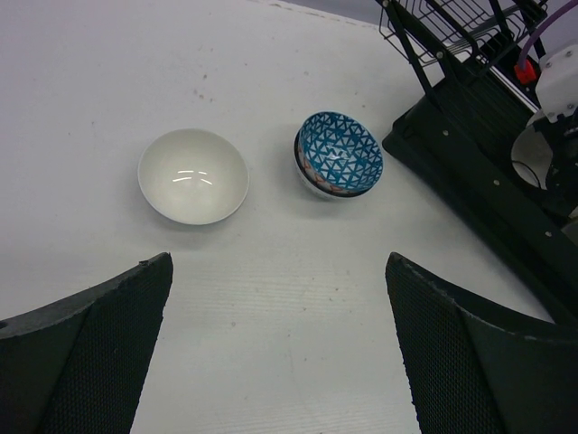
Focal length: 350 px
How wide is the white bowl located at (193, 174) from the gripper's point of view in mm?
119 millimeters
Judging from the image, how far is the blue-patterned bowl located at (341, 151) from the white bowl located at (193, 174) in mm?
203 millimeters
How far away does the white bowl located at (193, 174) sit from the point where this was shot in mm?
442 millimeters
